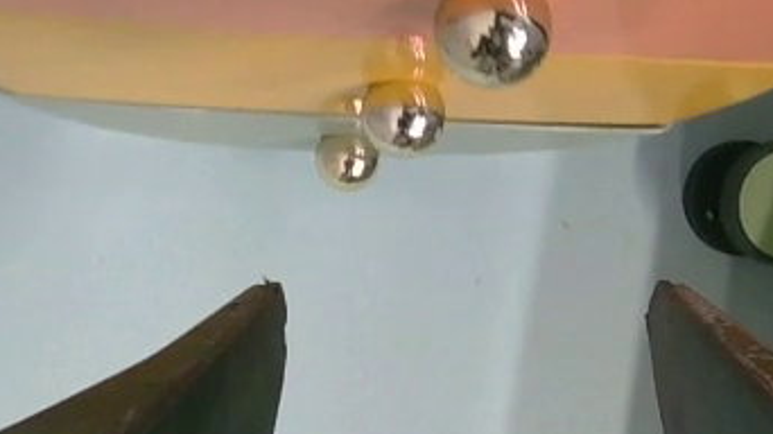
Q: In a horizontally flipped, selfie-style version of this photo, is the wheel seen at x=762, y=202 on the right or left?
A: left
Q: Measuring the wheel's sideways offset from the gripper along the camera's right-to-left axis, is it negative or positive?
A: negative
